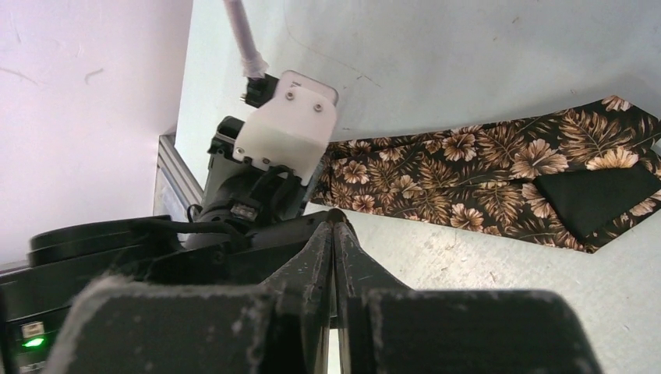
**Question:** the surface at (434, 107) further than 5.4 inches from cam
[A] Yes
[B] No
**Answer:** A

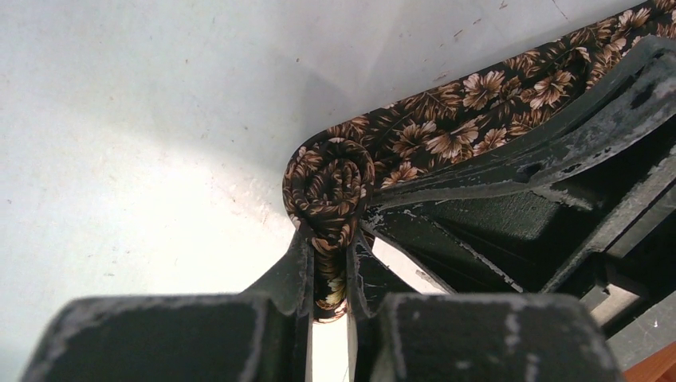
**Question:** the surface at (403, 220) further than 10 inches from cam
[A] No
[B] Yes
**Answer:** A

